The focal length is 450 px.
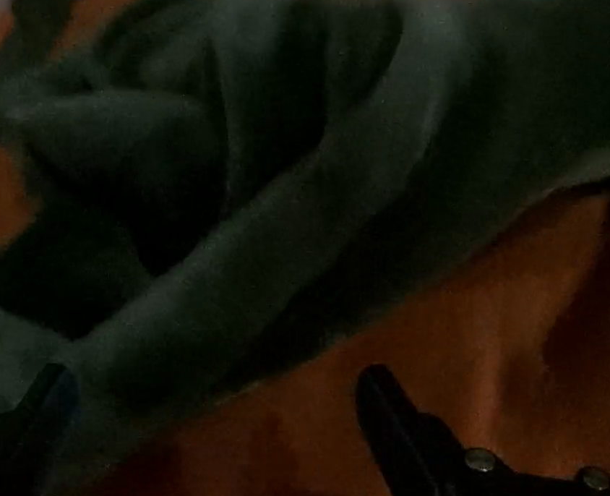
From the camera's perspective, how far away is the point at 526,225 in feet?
0.614

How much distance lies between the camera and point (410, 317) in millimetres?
185

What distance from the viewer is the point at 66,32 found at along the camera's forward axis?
0.411m

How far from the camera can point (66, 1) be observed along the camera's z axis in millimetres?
422

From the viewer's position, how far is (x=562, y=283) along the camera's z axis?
175 millimetres

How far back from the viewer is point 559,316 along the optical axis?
0.170 meters

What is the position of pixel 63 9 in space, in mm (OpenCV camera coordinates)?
(-274, -289, 417)

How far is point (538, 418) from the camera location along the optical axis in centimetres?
15.8

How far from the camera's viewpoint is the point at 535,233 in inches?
7.26

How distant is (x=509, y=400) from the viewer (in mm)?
164
